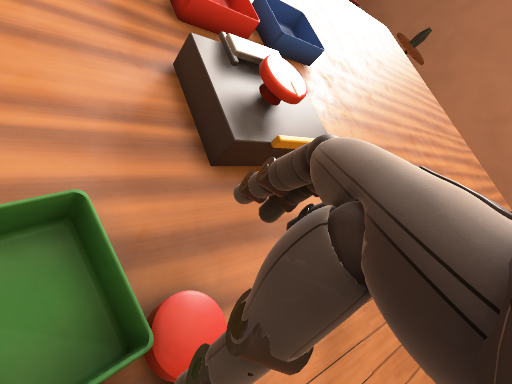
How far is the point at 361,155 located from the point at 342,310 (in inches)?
1.91

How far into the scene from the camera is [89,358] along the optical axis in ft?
0.638

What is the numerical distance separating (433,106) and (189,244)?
1.246 m

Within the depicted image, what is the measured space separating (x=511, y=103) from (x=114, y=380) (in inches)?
181.11

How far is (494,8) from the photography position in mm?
3578

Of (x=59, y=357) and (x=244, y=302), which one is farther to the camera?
(x=59, y=357)

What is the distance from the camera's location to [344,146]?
113 mm

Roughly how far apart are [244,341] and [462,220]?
0.071 m

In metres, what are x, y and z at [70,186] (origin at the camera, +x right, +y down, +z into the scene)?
(-0.144, -0.004, 0.242)

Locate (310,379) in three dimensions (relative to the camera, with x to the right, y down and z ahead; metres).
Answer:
(0.204, 0.701, 1.164)

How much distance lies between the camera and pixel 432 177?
0.083 m

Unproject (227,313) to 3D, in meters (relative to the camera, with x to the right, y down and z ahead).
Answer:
(-0.025, 0.105, 0.269)

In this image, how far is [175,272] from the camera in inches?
10.21

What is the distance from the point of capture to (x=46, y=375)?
179 mm

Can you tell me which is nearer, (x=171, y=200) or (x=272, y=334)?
(x=272, y=334)

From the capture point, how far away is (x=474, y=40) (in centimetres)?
373.3

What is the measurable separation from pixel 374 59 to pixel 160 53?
33.06 inches

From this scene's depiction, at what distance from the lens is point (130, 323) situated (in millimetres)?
197

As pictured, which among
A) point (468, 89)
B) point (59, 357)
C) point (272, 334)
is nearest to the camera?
point (272, 334)

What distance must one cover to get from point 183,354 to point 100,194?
5.49 inches

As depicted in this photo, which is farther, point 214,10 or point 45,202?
point 214,10

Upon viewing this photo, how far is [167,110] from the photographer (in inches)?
13.53

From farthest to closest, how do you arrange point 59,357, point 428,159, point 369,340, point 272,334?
point 369,340 → point 428,159 → point 59,357 → point 272,334
